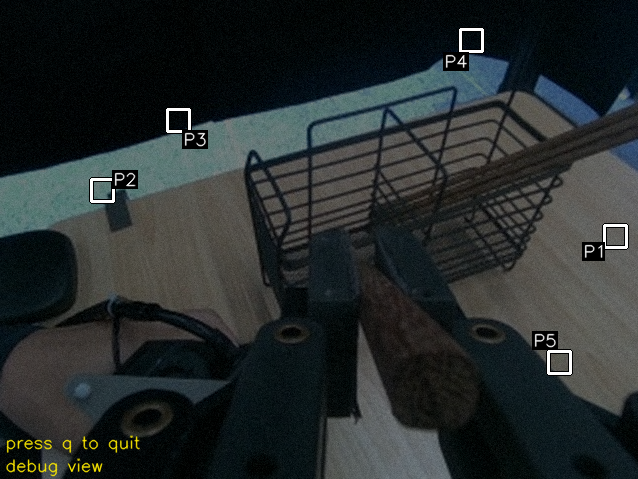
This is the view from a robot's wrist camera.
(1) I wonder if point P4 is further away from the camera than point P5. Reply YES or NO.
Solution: YES.
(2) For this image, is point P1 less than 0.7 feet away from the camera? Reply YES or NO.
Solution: NO.
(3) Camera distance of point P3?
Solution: 4.1 feet.
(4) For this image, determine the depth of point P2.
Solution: 4.6 feet.
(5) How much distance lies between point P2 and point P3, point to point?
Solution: 1.2 feet.
